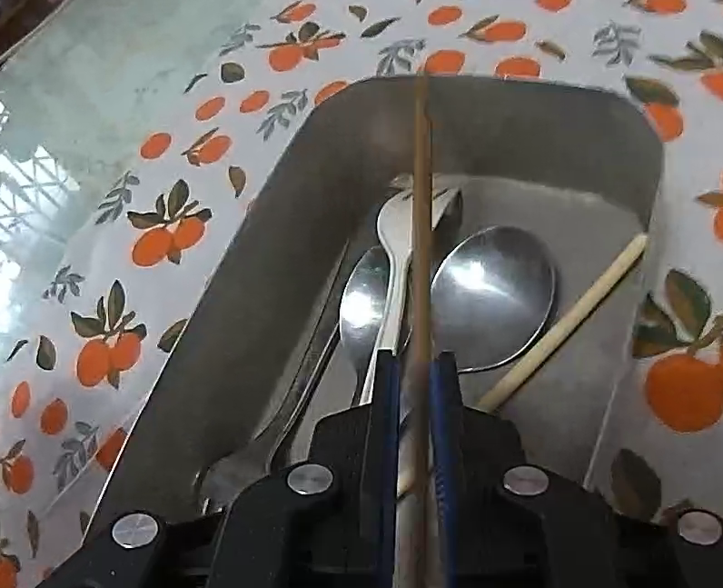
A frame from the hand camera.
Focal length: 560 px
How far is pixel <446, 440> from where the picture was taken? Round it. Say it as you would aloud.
nine centimetres
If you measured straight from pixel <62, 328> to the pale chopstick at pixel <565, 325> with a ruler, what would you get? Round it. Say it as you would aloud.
twenty-five centimetres
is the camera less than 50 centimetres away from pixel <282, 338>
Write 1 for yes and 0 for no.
1
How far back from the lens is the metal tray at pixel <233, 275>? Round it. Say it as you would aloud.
eighteen centimetres
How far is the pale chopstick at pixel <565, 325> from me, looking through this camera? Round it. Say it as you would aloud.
seventeen centimetres
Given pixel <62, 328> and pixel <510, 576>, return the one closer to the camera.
pixel <510, 576>
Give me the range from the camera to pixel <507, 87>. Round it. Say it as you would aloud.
seventeen centimetres
